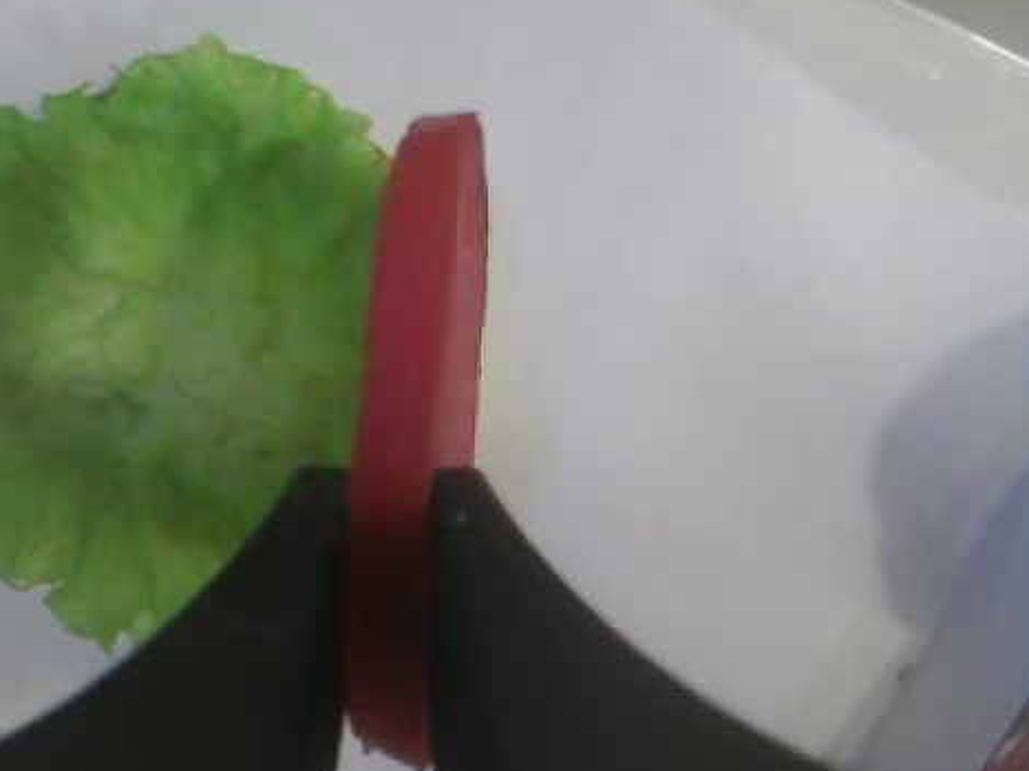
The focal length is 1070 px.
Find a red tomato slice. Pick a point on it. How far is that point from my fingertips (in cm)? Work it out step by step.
Where the fingertips would meet: pixel (388, 550), depth: about 12.2 cm
Red tomato slice: pixel (429, 341), depth: about 10.6 cm
Ahead = object depth - fingertip depth = 10.6 - 12.2 = -1.6 cm
Right of the fingertips: about 0.4 cm
Down from the fingertips: about -2.4 cm
Total distance = sqrt(ahead^2 + right^2 + down^2) = sqrt((-1.6)^2 + 0.4^2 + (-2.4)^2) = 2.9 cm
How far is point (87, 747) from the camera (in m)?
0.064
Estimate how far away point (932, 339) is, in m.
0.212
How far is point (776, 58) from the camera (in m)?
0.210
